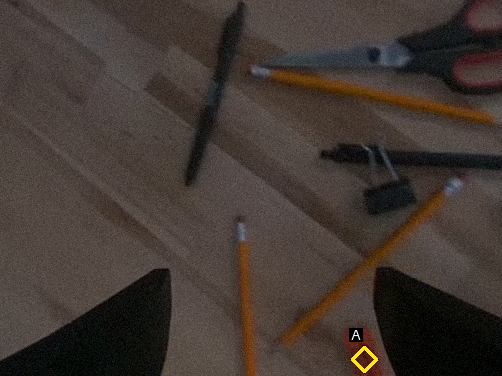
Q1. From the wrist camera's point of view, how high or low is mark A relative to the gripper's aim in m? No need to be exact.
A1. Down: 0.15 meters

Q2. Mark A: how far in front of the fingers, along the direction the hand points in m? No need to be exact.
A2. Approximately 0.15 meters

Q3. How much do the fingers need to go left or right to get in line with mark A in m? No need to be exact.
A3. Right: 0.08 meters

